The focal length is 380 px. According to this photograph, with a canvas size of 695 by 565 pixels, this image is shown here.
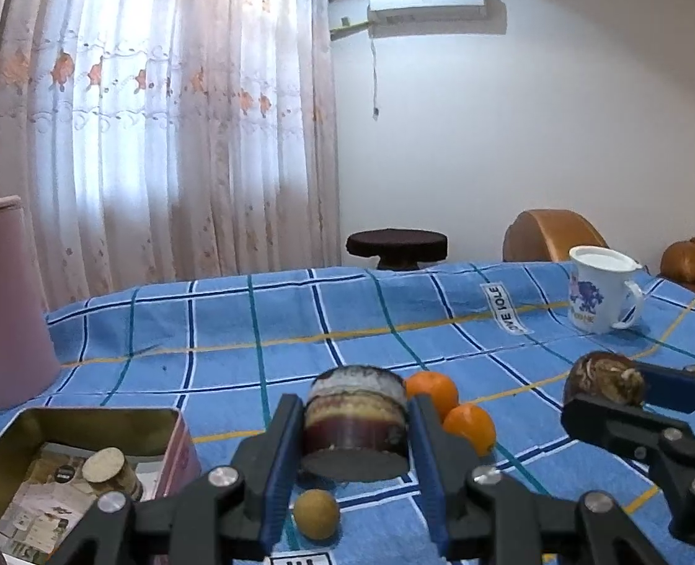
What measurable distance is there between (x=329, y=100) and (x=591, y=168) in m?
1.855

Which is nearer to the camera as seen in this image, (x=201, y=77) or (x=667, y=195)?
(x=201, y=77)

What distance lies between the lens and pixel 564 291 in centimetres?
50.0

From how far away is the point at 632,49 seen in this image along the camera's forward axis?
1.793 metres

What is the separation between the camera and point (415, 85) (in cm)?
235.8

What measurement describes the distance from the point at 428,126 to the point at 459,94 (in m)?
0.322

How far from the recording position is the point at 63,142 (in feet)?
2.605

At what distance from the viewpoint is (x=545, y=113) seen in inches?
84.12

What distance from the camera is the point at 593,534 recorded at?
0.050 metres

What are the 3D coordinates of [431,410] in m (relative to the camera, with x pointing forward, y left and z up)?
(0.105, -0.025, -0.037)

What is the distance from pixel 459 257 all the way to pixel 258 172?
1487 mm

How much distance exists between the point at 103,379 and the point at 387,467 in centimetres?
36.0

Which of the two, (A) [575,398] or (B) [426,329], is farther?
(B) [426,329]

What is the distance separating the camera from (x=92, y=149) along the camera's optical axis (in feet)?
3.045

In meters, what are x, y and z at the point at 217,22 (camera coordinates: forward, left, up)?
(1.292, 0.561, 1.138)

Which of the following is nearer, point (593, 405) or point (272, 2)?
point (593, 405)

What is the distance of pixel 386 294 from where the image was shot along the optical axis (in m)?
0.463

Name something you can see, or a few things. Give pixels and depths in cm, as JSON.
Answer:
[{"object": "short dark-brown banded cylinder", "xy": [356, 423], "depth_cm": 10.4}, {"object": "bench", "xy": [218, 332], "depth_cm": 41.9}, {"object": "small tan round fruit", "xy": [315, 515], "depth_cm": 17.1}]
